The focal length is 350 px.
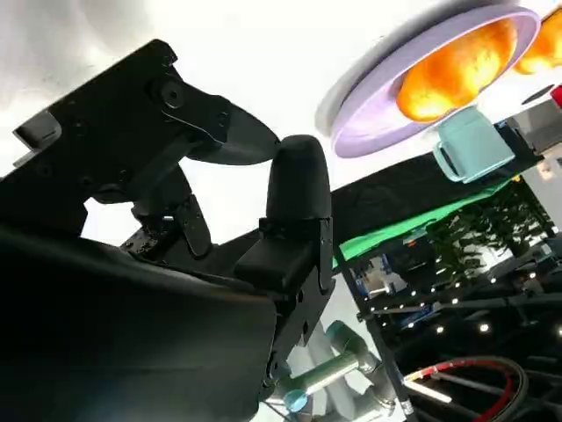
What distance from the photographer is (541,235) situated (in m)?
3.651

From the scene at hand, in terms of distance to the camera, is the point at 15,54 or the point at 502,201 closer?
the point at 15,54

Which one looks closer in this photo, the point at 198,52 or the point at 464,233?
the point at 198,52

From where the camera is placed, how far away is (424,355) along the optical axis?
476.8cm

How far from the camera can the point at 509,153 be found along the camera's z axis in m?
0.485

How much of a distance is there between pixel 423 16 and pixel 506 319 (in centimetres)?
509.5

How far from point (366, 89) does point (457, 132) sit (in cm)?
31.8

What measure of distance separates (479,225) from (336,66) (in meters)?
4.319

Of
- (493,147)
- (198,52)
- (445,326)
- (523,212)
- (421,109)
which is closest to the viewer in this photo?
(198,52)

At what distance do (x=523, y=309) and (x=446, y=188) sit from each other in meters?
4.184

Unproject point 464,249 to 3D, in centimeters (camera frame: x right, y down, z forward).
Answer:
(216.1, 41.2, 404.9)

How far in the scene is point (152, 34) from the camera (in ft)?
0.528

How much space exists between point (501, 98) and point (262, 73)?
0.497m

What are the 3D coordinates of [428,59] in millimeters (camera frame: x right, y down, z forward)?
(114, -120, 263)

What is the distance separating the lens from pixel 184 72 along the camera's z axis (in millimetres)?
192

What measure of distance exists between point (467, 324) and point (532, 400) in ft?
4.588

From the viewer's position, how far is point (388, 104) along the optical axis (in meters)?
0.345

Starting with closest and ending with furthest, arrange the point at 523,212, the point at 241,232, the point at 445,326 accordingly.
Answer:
the point at 241,232 → the point at 523,212 → the point at 445,326

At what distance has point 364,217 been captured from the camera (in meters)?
0.961

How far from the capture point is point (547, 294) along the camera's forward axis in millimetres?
3982

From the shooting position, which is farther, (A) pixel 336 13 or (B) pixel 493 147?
(B) pixel 493 147

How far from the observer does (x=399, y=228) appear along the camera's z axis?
1.026 metres

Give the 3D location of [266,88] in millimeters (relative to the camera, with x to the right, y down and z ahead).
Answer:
(-10, -87, 237)
